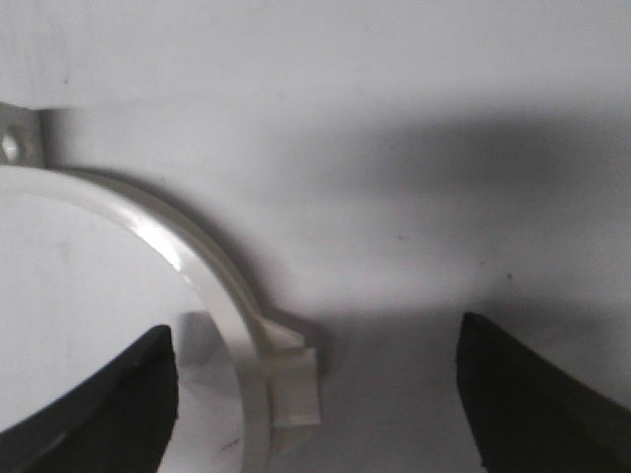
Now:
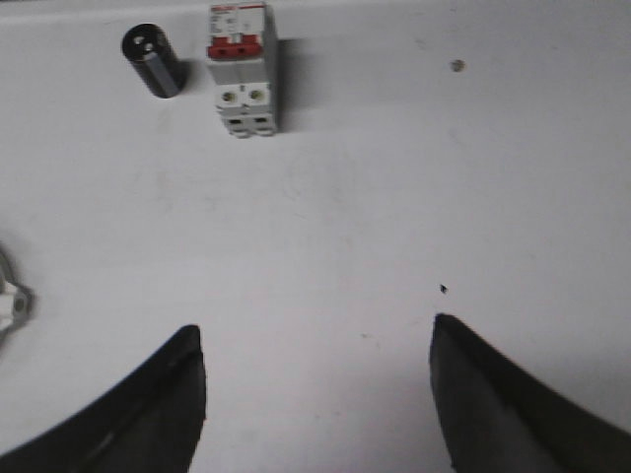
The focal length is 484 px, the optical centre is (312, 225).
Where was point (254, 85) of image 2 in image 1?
out of view
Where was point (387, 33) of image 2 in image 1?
out of view
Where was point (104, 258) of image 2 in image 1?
out of view
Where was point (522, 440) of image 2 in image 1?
on the gripper
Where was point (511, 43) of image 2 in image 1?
out of view
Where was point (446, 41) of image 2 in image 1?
out of view
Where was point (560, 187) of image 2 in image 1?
[570, 87]
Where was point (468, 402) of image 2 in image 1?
on the gripper
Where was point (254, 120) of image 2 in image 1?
out of view
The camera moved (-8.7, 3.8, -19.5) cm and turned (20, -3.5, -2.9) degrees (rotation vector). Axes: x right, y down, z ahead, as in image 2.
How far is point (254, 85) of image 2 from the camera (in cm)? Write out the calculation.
Same point in image 1: out of view, so can't triangulate
Depth by eye ≈ 31.5 cm
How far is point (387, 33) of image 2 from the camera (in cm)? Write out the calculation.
Same point in image 1: out of view, so can't triangulate
Depth by eye ≈ 37.0 cm
